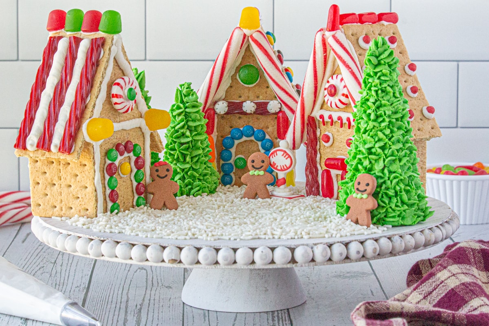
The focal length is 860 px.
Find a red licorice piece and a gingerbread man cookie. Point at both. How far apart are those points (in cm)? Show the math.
Red licorice piece: at (81, 95), depth ~ 71.4 cm
Gingerbread man cookie: at (362, 200), depth ~ 68.6 cm
Gap in the image plane ~ 24.5 cm
Depth gap = 71.4 - 68.6 = 2.8 cm
Distance = sqrt(gap in the image plane**2 + depth gap**2) = sqrt(24.5**2 + 2.8**2) = 24.7 cm
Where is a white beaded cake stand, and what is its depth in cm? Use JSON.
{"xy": [246, 259], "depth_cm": 62.9}
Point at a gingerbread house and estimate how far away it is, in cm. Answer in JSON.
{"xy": [86, 120], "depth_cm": 70.6}
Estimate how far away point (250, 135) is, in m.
0.87
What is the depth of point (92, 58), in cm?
72.6
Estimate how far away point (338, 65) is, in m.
0.79
